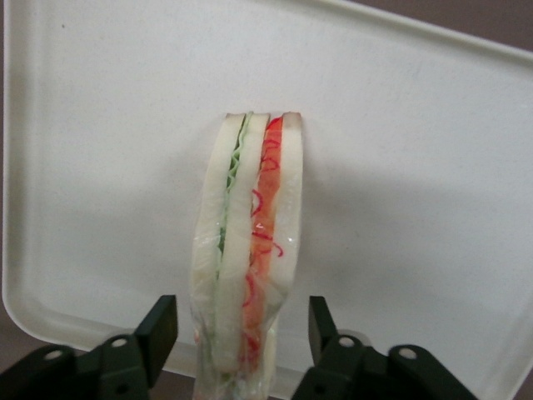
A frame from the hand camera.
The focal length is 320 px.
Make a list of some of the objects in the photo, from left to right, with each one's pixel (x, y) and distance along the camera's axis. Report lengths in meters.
1. wrapped sandwich: [246, 246], 0.141 m
2. white plastic tray: [417, 227], 0.212 m

